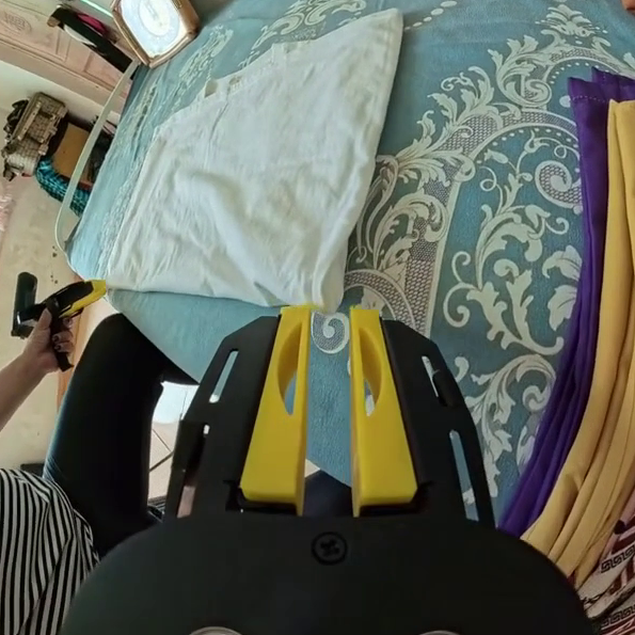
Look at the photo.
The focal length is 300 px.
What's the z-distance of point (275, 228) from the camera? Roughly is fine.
approx. 358 mm
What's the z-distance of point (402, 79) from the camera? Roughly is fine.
approx. 297 mm
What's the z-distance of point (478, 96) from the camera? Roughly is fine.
approx. 241 mm
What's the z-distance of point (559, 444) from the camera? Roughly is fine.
approx. 150 mm
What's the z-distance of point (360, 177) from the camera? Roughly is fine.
approx. 299 mm
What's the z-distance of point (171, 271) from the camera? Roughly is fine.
approx. 463 mm
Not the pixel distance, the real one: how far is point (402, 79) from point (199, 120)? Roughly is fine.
approx. 498 mm
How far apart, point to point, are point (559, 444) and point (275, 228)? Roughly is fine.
approx. 356 mm
